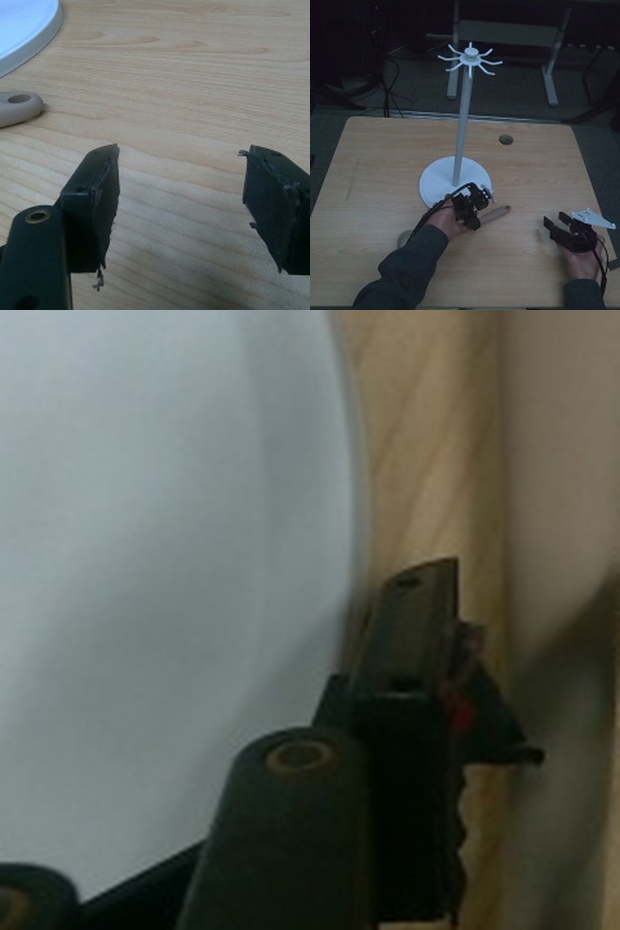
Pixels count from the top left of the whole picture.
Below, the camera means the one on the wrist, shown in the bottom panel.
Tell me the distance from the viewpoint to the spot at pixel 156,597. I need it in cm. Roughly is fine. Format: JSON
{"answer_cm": 12}
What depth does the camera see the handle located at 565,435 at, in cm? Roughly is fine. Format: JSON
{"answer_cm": 9}
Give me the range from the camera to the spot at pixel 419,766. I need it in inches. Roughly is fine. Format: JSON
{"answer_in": 3}
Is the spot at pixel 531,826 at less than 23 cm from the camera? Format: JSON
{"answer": true}
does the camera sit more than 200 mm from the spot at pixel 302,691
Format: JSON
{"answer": false}
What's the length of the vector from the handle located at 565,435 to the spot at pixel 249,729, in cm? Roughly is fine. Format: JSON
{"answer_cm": 6}
